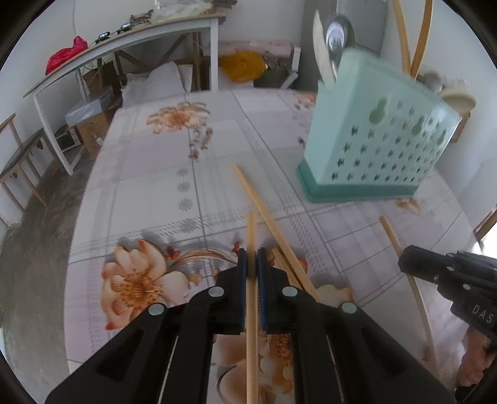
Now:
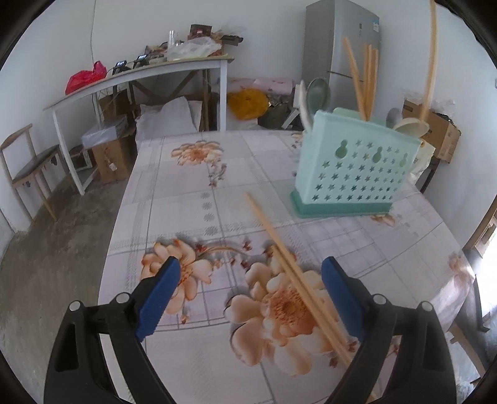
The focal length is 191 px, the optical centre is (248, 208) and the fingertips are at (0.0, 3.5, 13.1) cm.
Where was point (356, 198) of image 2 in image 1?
[384, 179]
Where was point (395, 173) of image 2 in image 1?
[430, 151]
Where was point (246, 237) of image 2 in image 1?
[237, 234]
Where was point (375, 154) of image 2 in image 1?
[415, 125]
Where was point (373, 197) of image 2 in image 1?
[402, 179]
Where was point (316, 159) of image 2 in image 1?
[342, 122]
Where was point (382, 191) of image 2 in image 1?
[413, 171]
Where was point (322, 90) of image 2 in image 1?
[344, 31]
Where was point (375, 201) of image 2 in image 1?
[403, 183]
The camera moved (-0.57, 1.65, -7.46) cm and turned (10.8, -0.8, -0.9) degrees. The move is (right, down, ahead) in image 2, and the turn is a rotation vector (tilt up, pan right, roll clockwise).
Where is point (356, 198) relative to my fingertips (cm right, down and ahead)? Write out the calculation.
In image 1: (384, 179)
Lens distortion: too large to triangulate
Depth by eye ~ 24.2 cm
Right of the camera ~ 15.4 cm
Down from the camera ~ -1.4 cm
Offset = (right, down, depth) - fingertips = (15.4, -1.4, 24.2) - (0.0, 3.5, 13.1) = (15.4, -4.9, 11.1) cm
If I closed now, would that point be between the fingertips? no
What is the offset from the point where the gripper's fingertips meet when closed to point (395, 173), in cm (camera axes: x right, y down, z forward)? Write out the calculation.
In image 1: (430, 151)
Lens distortion: too large to triangulate
Depth by eye ~ 21.7 cm
Right of the camera ~ 21.7 cm
Down from the camera ~ -5.2 cm
Offset = (right, down, depth) - fingertips = (21.7, -5.2, 21.7) - (0.0, 3.5, 13.1) = (21.7, -8.7, 8.6) cm
If I closed now, would that point be between the fingertips? no
